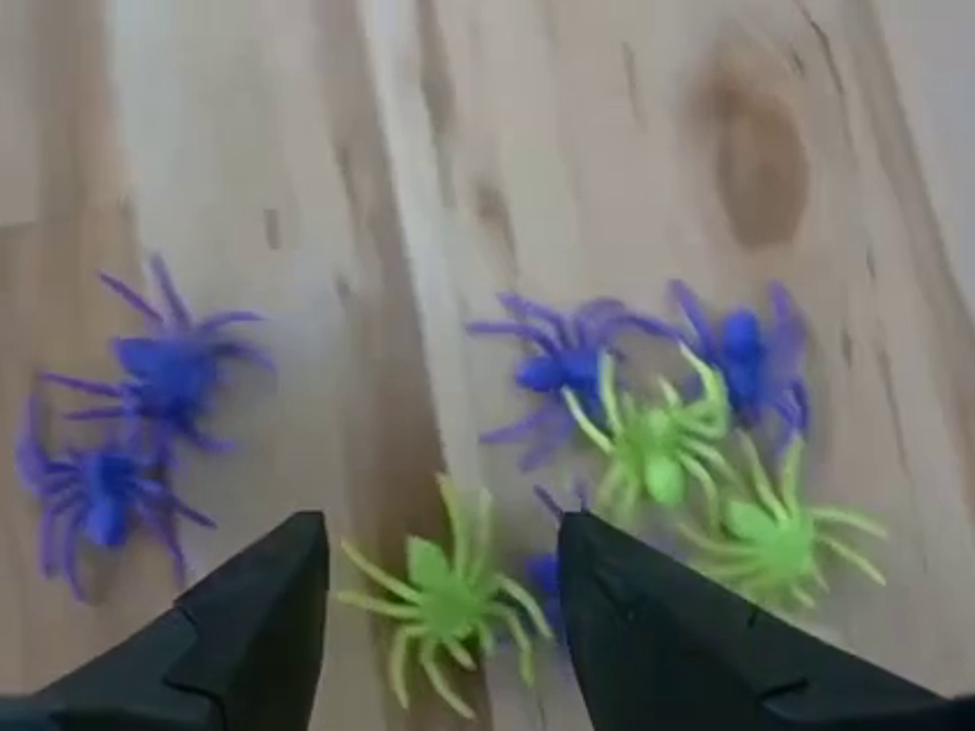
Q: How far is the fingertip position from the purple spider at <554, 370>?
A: 3.7 cm from the fingertips.
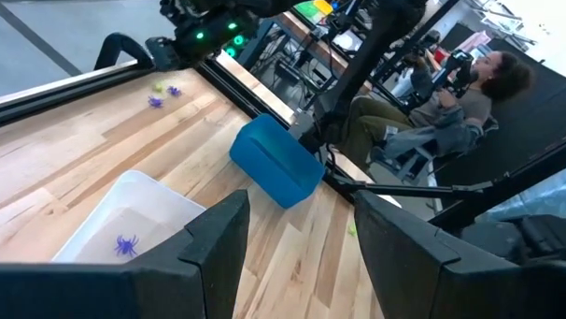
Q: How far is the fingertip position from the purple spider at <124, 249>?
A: 34.9 cm from the fingertips.
